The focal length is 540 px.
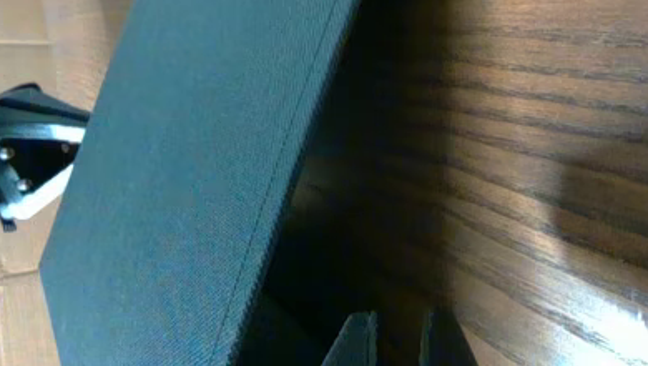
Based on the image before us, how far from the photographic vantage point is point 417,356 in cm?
15.1

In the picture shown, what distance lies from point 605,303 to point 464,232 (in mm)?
36

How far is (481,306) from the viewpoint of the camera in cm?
12.4

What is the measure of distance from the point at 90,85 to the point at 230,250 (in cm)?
53.7

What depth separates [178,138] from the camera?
0.515 feet

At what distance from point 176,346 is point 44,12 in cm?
91.4

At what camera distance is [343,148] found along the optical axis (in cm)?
16.4

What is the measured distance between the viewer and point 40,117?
1.061 ft

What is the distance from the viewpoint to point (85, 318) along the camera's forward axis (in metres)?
0.183

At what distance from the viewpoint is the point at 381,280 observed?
160 mm

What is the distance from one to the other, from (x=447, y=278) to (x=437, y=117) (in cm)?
4.0

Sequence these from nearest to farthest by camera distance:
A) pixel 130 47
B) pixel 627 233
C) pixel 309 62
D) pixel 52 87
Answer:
1. pixel 627 233
2. pixel 309 62
3. pixel 130 47
4. pixel 52 87

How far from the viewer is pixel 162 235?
0.485 ft

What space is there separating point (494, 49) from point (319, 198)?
0.305 feet

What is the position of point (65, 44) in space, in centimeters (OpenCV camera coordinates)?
(-33.2, -18.0, 71.7)

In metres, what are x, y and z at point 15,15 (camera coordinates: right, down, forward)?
(-0.485, -0.265, 0.880)

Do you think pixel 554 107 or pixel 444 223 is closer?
pixel 554 107

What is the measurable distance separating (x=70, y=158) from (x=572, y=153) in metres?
0.319

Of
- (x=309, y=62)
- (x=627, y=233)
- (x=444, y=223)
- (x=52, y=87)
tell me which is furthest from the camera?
(x=52, y=87)

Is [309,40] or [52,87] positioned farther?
[52,87]

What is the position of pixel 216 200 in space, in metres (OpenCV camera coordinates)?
(-0.024, 0.004, 0.126)

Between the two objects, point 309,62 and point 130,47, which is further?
point 130,47

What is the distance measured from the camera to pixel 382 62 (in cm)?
13.7
